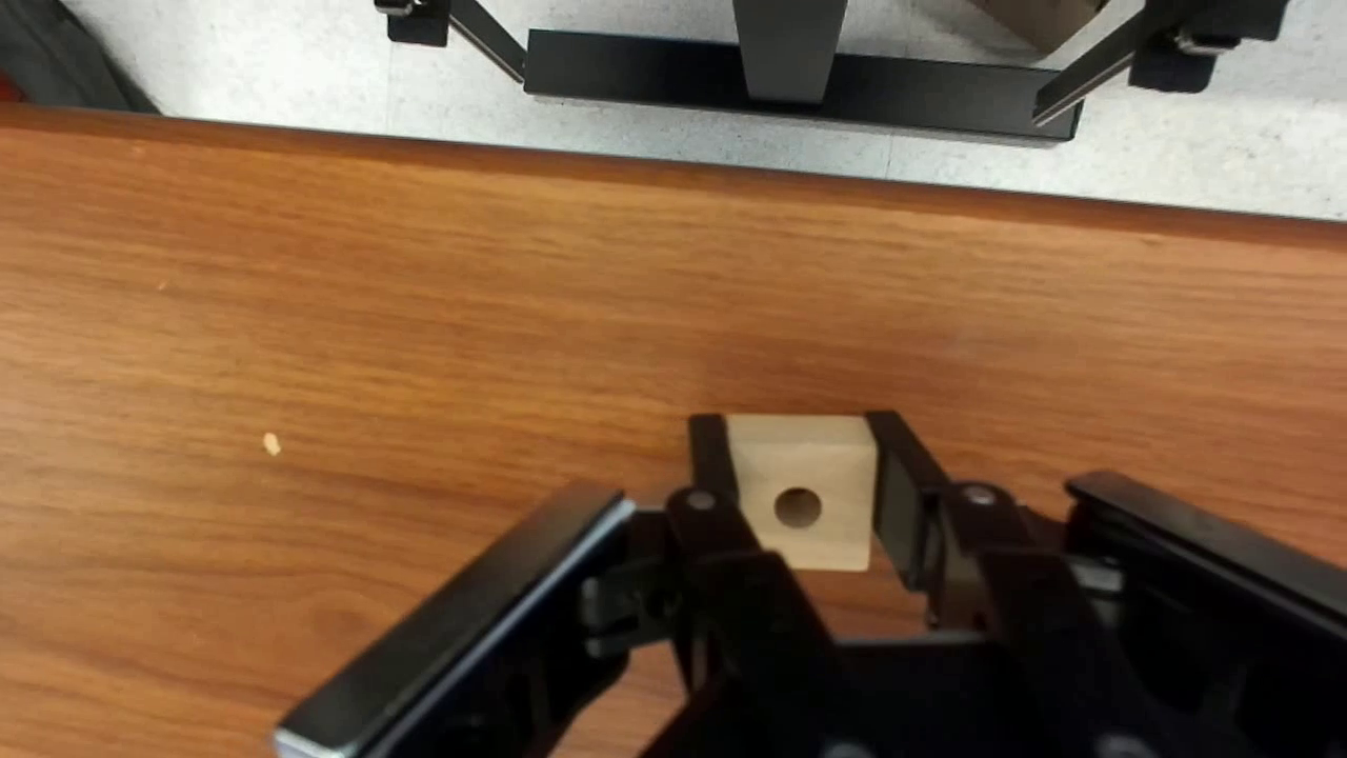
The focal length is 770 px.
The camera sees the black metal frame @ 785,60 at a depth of 26.5in.
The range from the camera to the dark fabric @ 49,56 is 34.0in.
